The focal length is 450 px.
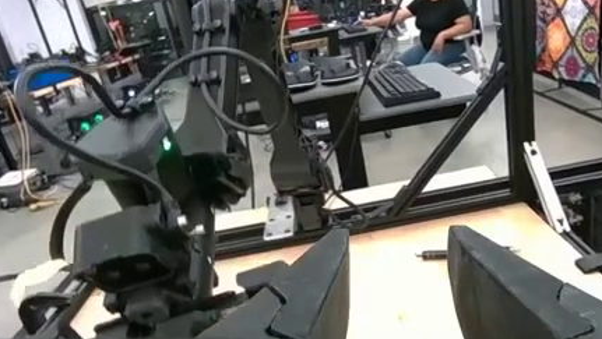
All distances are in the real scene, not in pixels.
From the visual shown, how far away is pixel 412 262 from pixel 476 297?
578 mm

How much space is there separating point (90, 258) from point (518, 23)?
619 millimetres

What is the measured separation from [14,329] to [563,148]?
317.2 cm

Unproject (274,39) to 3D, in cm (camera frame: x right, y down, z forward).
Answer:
(-3.2, -16.7, 58.4)

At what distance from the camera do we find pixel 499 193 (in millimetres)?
740

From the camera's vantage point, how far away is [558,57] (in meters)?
3.540

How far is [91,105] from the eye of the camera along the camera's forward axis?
4.794 meters

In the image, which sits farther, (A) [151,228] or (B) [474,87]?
(B) [474,87]

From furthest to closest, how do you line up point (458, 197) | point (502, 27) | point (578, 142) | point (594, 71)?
point (594, 71)
point (578, 142)
point (458, 197)
point (502, 27)

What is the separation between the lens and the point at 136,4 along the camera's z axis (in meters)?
5.176

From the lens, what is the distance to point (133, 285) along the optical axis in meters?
0.306

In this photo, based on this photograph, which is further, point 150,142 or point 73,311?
point 73,311

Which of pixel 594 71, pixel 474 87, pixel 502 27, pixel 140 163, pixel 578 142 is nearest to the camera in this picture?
pixel 140 163

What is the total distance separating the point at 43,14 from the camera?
5.050 meters

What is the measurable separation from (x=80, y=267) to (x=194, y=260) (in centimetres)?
7.6

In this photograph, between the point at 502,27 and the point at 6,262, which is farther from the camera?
the point at 6,262

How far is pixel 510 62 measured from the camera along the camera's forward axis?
0.646m

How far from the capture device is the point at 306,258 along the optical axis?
8.7 centimetres

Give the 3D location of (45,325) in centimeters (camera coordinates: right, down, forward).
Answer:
(-35.2, 21.7, 67.1)

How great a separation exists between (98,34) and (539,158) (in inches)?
215.72

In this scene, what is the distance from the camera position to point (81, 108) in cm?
464.3

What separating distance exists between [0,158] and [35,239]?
4.571ft

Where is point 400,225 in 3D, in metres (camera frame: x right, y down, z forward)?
(0.167, 0.093, 0.744)
